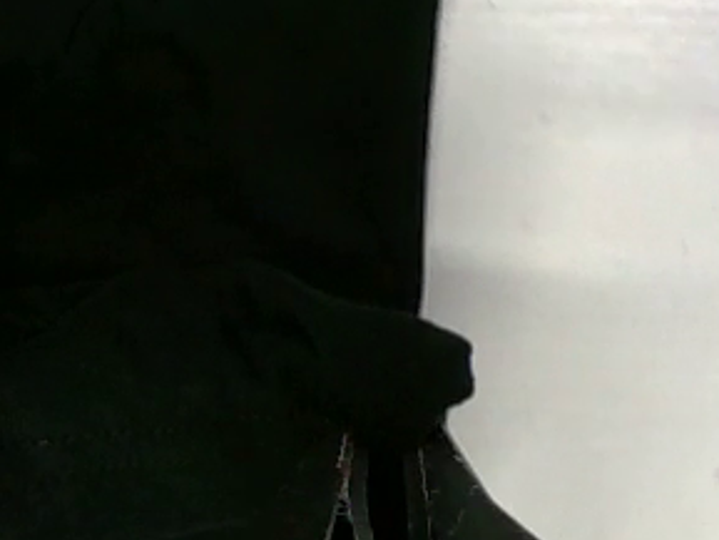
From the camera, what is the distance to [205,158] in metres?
0.21

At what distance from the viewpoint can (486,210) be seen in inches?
9.12

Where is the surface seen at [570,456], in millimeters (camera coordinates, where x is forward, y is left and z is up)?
(254, -55, -49)

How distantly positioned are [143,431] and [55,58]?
8.2 centimetres

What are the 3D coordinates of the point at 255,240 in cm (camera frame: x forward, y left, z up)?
(21.4, 2.3, 0.6)

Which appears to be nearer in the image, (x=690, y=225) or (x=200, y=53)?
(x=200, y=53)

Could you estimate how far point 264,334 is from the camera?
0.21 meters

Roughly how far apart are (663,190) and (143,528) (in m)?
0.15

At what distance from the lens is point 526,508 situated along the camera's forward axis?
0.26 meters

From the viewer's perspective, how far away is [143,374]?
0.711 feet

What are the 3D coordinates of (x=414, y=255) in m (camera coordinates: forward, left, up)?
(0.224, -0.013, 0.003)

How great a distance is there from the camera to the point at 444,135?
22.5 centimetres

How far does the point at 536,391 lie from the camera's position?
0.812ft

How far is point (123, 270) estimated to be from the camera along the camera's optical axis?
0.22 metres

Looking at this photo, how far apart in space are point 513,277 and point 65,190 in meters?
0.10

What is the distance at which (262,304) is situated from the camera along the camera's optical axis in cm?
21.3

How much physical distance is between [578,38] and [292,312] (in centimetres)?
8.9

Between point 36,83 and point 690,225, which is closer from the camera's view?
point 36,83

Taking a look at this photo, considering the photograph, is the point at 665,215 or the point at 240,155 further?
the point at 665,215
